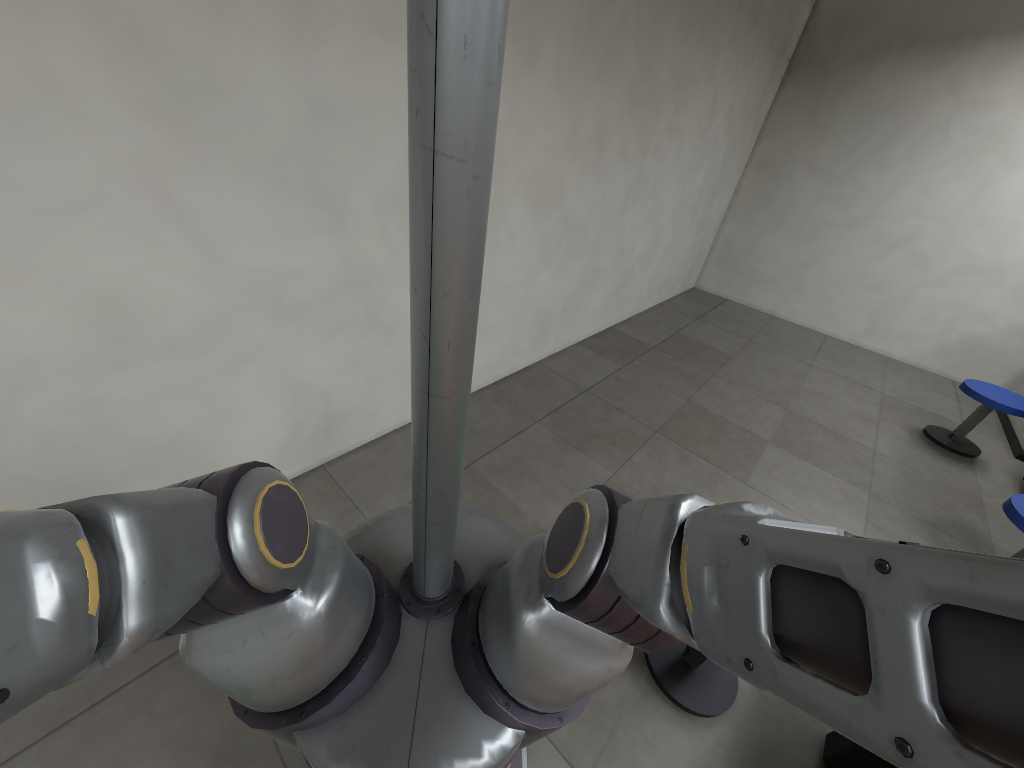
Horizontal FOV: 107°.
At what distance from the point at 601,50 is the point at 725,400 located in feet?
8.328

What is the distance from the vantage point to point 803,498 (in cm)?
233.0

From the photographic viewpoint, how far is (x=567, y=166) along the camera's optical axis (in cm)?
233.1

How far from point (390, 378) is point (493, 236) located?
97.7 centimetres

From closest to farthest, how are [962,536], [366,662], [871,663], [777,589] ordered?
[871,663]
[777,589]
[366,662]
[962,536]

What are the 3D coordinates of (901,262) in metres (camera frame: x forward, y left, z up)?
(4.085, -4.142, 1.292)

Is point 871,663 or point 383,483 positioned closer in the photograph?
point 871,663

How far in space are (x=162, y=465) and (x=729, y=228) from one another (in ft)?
19.601

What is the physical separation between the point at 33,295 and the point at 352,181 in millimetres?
966

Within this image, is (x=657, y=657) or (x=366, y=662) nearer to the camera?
(x=366, y=662)

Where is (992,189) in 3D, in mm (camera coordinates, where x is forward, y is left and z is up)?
(3537, -4424, 1791)

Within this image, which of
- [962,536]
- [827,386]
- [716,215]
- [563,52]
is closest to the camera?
[563,52]

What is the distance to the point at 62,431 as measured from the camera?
47.17 inches

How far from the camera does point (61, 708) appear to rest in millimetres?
1155

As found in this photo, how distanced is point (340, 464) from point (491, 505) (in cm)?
83.6

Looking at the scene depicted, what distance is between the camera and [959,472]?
277.2cm

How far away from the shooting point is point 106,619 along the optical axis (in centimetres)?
21.7

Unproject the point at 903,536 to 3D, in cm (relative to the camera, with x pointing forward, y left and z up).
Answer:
(219.3, -223.5, -87.0)

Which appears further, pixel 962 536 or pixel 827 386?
pixel 827 386

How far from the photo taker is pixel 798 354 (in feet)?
13.461

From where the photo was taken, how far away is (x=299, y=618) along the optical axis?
14.44 inches

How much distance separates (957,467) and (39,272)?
4945 millimetres

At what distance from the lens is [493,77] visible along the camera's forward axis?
0.670 ft
